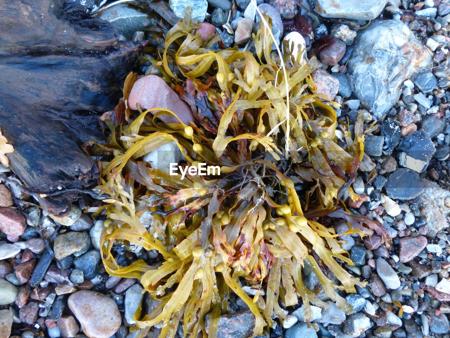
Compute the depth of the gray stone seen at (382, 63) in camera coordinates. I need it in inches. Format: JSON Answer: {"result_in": 20}
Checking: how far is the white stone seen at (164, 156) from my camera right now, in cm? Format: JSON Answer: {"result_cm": 44}
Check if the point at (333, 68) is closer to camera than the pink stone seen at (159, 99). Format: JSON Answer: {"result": false}
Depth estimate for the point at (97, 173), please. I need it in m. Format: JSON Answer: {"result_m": 0.44}
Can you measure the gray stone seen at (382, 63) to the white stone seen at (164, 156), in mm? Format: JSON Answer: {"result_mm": 332}
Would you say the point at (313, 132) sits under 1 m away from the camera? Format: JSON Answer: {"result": true}
